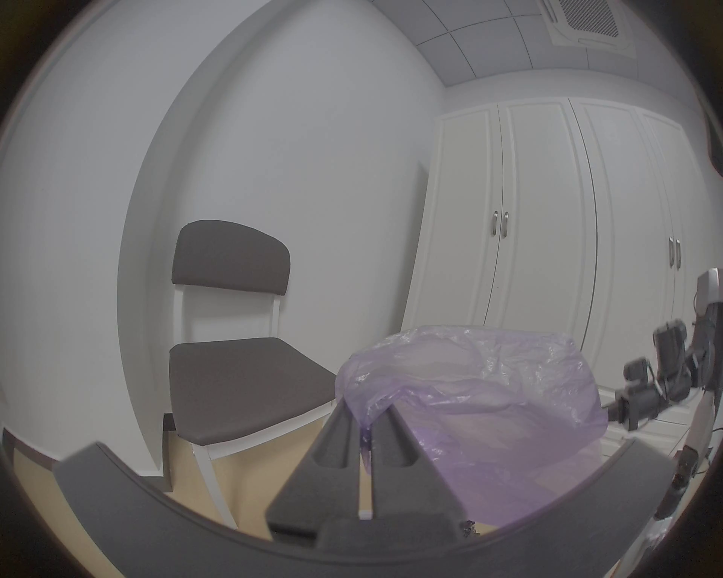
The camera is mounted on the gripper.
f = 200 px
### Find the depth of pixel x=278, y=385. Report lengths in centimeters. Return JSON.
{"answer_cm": 38.9}

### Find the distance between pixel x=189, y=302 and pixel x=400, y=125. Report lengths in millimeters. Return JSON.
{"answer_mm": 1478}

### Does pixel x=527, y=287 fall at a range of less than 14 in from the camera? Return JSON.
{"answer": false}

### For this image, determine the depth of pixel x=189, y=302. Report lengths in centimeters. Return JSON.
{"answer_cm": 50.8}

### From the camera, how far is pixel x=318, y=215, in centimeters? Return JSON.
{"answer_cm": 78.5}

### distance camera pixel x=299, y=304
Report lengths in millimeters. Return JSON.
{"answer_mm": 805}

